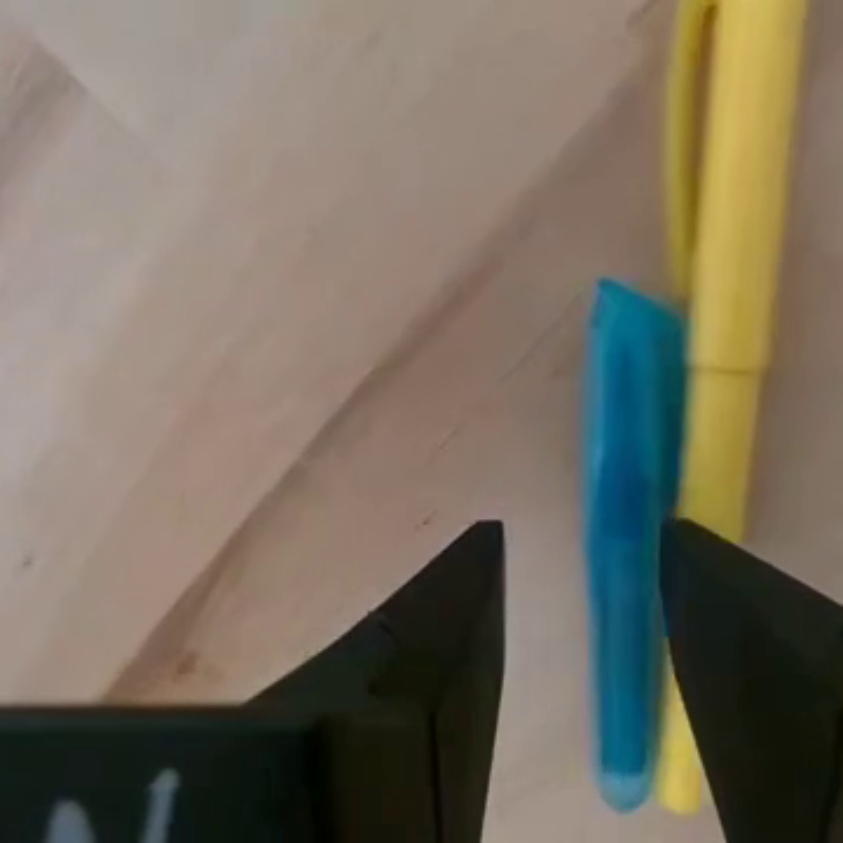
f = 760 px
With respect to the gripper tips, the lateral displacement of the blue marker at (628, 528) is 0.007 metres right.
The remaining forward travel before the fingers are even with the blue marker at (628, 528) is 0.013 metres.
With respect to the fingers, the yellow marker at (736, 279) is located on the right.
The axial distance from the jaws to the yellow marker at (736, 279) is 0.013 metres.
